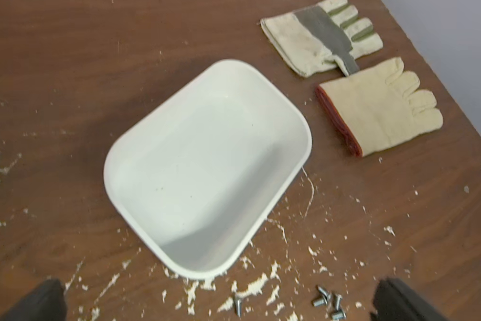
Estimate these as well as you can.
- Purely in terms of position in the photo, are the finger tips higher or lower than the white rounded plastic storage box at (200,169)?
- The finger tips are lower in the photo.
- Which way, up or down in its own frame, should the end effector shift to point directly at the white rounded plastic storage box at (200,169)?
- Go down.
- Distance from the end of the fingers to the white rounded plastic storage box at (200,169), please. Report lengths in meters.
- The gap is 0.316 meters.
